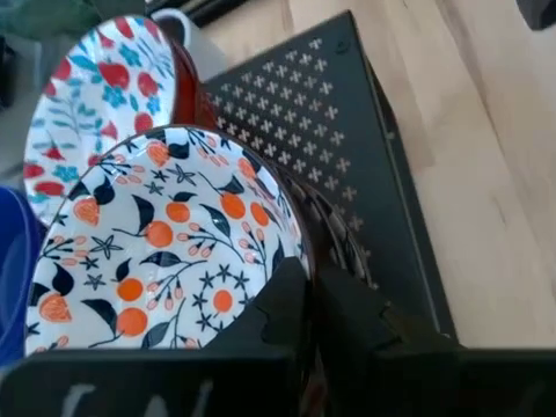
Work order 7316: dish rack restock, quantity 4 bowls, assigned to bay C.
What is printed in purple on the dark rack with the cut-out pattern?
Nothing is printed in purple there; the rack's pattern is made of pale cross-shaped marks.
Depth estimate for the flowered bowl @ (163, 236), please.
The flowered bowl @ (163, 236) sits about 16.5 cm away.
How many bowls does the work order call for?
The work order calls for 4 bowls.
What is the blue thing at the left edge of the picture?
Part of a blue container
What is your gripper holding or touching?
A patterned bowl's rim
